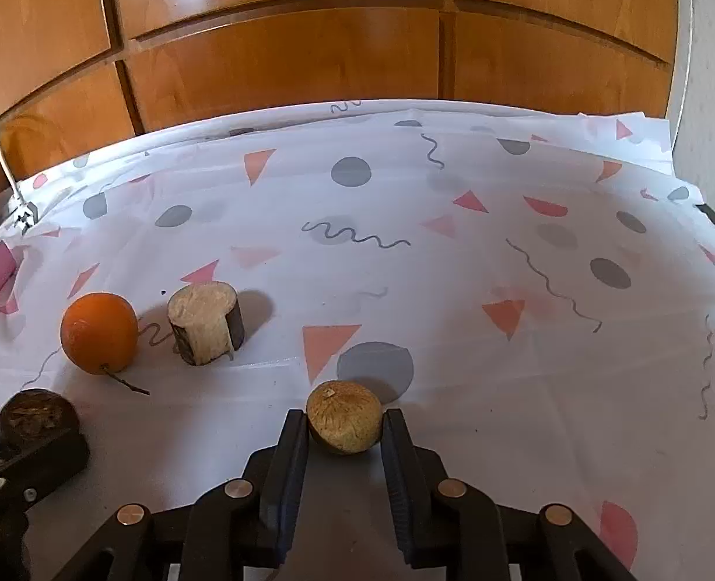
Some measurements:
Relative to the camera, is point (603, 226) nearer than point (396, 76)? Answer yes or no.
yes
Camera-to-point (454, 536) range? Give it in centimetres.
6.2 centimeters
Can you tell me which is farther away, point (157, 100) or point (309, 311)?
point (157, 100)
Give the depth of point (622, 343) relative to the camera. Give it in centimetres.
14.5 centimeters
Can you measure point (157, 100) to point (603, 226)? Give it in centimetres.
49.2 centimeters
I'm wondering how far point (309, 311) is from point (454, 536). Give it in centimetres.
12.4 centimeters
